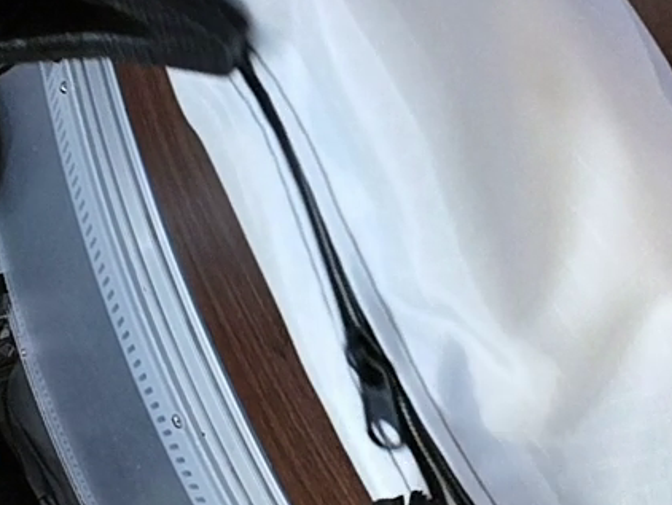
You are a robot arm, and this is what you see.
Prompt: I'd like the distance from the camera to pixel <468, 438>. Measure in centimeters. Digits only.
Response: 8.4

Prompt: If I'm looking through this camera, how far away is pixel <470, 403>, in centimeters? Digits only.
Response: 8.1

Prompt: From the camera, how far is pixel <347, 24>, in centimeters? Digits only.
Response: 6.9

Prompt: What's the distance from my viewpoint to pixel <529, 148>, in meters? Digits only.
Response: 0.076

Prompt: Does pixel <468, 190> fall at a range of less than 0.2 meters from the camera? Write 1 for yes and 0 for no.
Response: 1

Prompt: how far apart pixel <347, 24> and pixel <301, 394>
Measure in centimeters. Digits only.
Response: 21.5

